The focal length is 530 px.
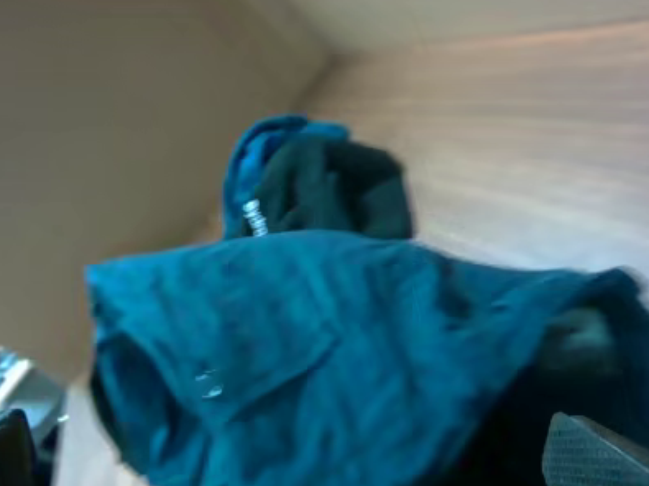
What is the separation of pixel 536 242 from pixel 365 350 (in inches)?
6.40

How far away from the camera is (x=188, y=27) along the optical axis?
0.882m

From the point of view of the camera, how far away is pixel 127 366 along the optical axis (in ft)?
1.167

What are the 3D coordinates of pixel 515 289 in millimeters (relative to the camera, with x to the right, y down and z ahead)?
(98, 24, 279)

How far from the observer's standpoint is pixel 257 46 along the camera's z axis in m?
0.931

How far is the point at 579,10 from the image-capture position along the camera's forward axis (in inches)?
18.02

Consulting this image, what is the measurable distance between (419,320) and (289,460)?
0.094 meters

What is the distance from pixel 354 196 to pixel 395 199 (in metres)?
0.039

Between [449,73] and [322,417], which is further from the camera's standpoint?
[449,73]

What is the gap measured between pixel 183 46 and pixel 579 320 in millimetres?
807

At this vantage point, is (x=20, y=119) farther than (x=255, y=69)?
No

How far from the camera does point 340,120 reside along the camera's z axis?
758 millimetres

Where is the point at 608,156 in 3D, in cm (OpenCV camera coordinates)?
(19.1, -5.8, 36.4)

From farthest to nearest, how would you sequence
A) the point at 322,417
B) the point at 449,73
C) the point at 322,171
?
the point at 449,73
the point at 322,171
the point at 322,417

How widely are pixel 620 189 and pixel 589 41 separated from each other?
17.9 cm

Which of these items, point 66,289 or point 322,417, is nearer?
point 322,417

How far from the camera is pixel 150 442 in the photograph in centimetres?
35.5

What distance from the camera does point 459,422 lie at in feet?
0.758

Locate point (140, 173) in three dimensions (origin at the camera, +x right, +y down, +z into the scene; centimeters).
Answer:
(-32.1, -12.2, 91.4)

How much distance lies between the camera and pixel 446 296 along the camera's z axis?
0.288 m

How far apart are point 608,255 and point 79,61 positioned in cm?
81.7

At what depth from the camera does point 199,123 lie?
0.931m

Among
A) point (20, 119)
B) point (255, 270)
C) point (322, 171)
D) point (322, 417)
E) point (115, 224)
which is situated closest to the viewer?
point (322, 417)
